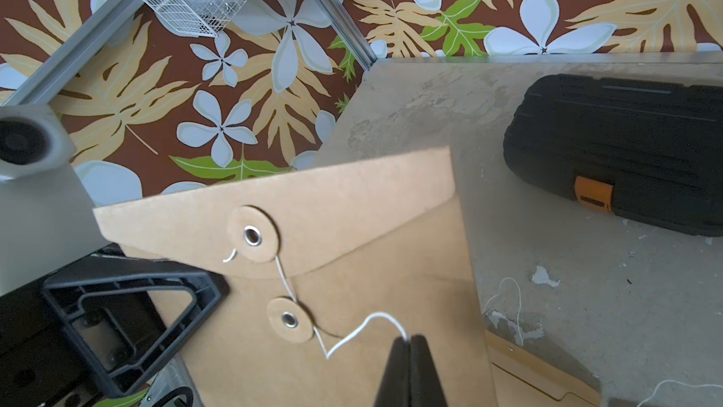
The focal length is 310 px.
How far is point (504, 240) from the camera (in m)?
0.42
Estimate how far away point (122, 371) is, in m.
0.15
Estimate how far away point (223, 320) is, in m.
0.15
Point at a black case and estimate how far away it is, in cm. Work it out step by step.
Position in the image: (645, 152)
Edge pixels: (627, 218), (658, 81)
Size in the image = sqrt((658 - 627)^2 + (218 - 81)^2) = 140 px
Physical size ≈ 15.0 cm
Depth = focal length * physical size / size in the image = 310 * 15.0 / 140 = 33.2 cm
